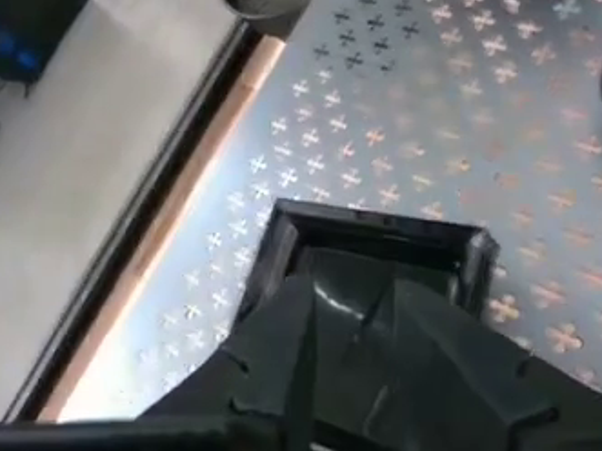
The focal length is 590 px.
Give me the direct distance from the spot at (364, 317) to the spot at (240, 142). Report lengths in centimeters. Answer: 10.1
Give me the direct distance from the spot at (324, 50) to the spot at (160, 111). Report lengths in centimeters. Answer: 174.8
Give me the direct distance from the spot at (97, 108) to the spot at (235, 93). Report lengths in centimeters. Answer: 180.2
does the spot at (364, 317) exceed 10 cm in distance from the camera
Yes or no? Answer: Yes
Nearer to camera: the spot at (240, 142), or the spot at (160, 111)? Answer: spot at (240, 142)
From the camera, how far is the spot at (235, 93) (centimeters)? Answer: 45.5
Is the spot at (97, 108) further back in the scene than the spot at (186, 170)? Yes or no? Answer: Yes
